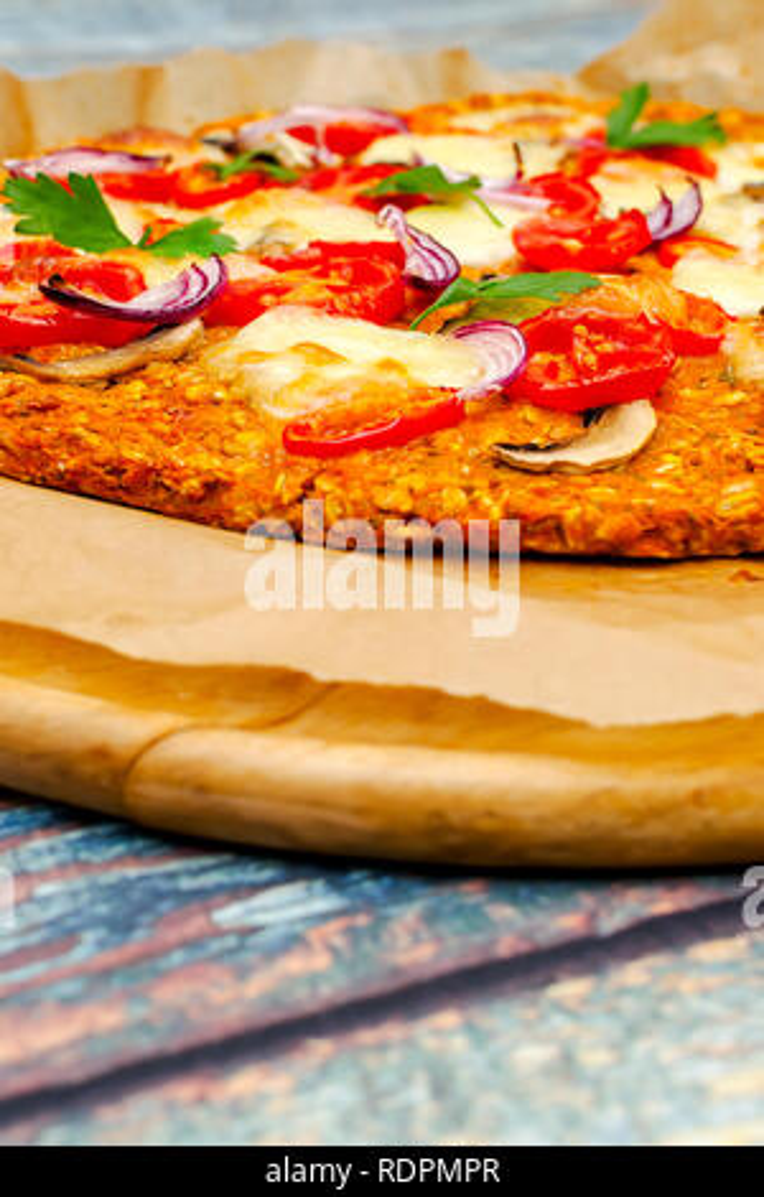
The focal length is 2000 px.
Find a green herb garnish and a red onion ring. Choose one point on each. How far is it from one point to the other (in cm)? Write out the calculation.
Green herb garnish: at (513, 289), depth ≈ 45.0 cm
Red onion ring: at (151, 299), depth ≈ 46.4 cm
Gap in the image plane ≈ 8.3 cm
Depth gap = 46.4 − 45.0 = 1.4 cm
Total distance = √(gap in the image plane² + depth gap²) = √(8.3² + 1.4²) = 8.4 cm
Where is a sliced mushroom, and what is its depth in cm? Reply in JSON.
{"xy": [592, 444], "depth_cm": 42.1}
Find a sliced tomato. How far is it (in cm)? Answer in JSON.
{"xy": [322, 283], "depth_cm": 48.8}
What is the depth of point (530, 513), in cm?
40.6
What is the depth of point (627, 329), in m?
0.444
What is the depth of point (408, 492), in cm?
41.3
